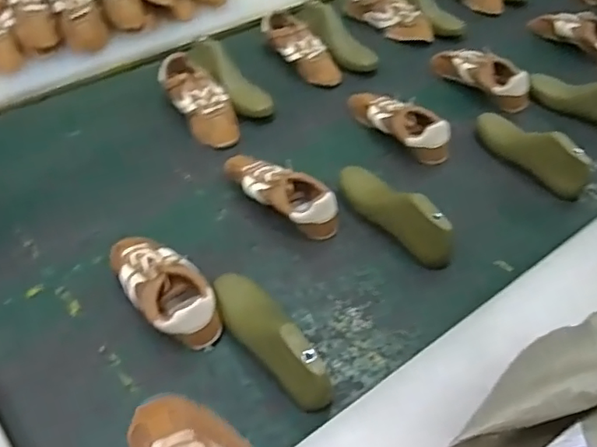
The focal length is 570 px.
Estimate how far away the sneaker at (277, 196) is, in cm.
90.9
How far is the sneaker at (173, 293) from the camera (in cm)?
78.5
